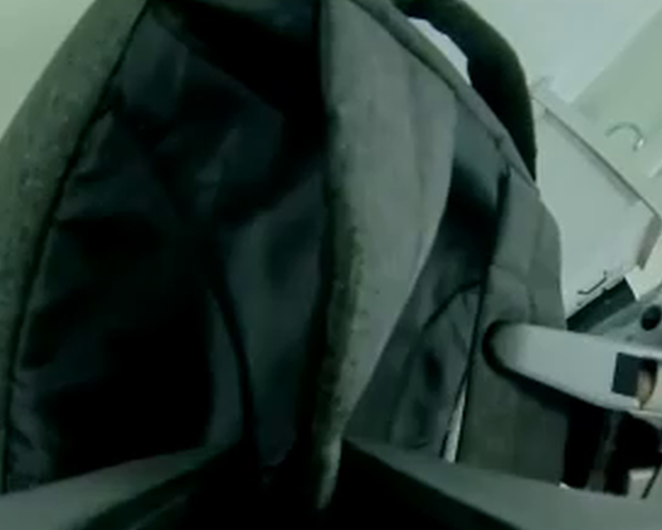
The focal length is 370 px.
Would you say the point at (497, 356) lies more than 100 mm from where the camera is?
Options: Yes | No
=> Yes
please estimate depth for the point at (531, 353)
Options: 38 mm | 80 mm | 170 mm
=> 170 mm
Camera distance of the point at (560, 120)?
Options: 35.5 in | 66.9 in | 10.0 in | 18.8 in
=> 35.5 in
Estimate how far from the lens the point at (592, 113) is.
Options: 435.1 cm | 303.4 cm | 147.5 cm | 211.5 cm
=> 147.5 cm
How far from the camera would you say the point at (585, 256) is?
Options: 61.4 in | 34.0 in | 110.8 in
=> 34.0 in
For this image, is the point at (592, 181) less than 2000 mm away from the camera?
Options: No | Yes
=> Yes
